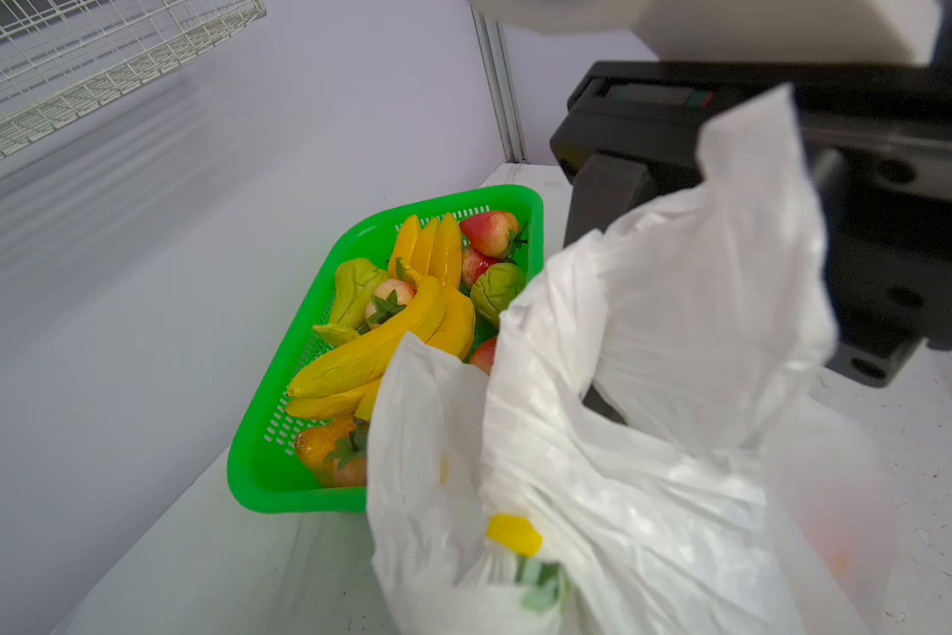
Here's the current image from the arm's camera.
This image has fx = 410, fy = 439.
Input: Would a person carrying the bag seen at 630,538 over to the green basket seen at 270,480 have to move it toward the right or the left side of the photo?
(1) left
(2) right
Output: (1) left
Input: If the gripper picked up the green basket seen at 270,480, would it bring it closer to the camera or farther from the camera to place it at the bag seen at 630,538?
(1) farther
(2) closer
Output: (2) closer
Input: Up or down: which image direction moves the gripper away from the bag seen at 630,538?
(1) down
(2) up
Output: (1) down
